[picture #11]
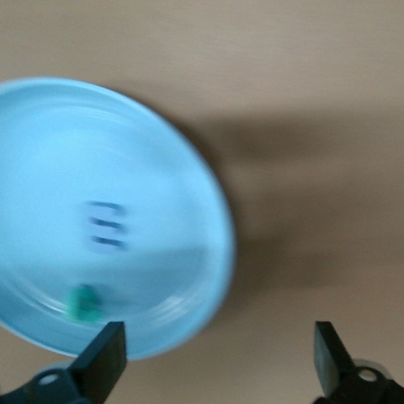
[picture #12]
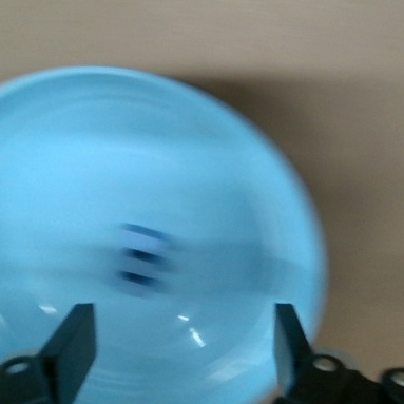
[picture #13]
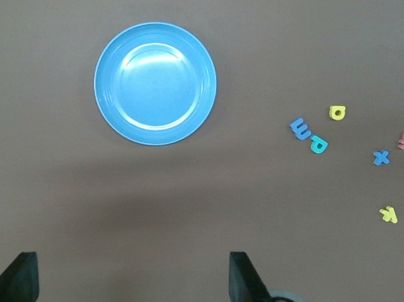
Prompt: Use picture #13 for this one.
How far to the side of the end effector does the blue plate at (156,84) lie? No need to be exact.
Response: right by 0.01 m

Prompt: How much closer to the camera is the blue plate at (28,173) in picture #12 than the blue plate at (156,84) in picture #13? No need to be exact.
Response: 0.34 m

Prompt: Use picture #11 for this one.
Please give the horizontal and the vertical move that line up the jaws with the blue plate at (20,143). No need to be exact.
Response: left by 0.13 m, up by 0.10 m

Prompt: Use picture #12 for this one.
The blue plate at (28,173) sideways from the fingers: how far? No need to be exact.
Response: left by 0.08 m

